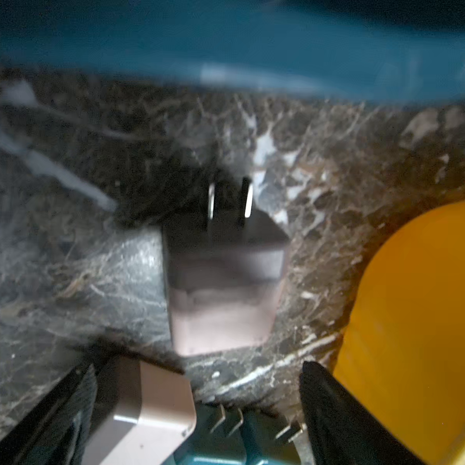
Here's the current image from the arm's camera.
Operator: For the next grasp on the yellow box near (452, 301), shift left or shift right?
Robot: right
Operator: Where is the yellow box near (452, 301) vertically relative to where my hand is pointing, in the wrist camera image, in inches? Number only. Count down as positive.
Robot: -1.0
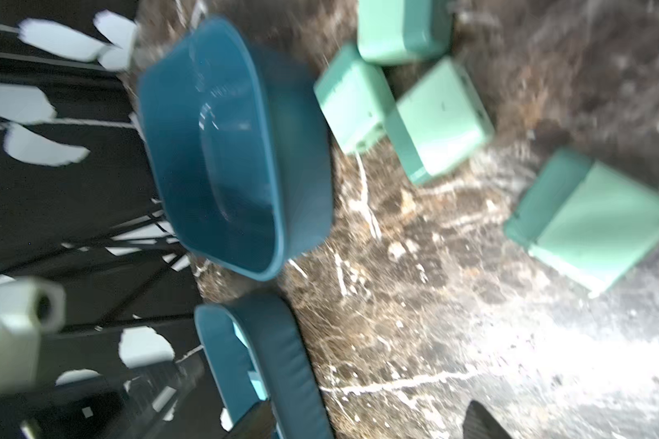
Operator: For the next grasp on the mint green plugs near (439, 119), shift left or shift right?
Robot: right
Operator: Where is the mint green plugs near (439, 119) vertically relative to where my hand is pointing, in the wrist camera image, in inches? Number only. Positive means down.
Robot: -3.2
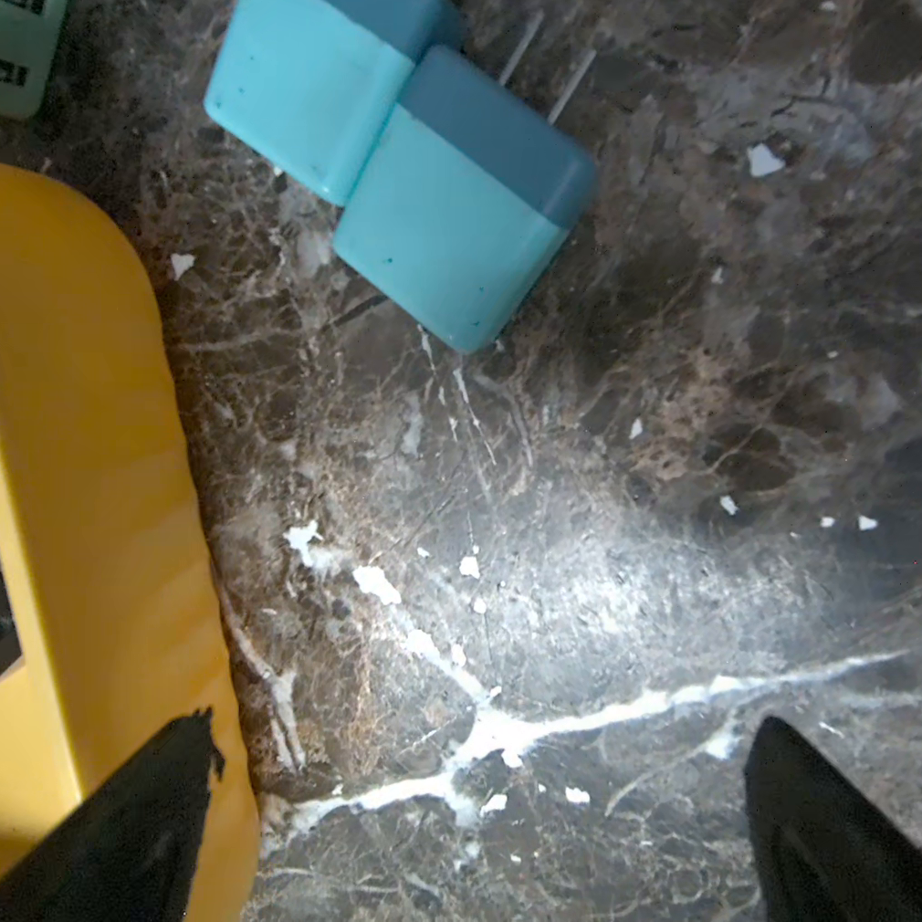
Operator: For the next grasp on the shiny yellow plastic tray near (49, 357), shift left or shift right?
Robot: left
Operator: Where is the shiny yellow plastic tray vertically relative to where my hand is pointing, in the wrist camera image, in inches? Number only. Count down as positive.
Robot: -1.5
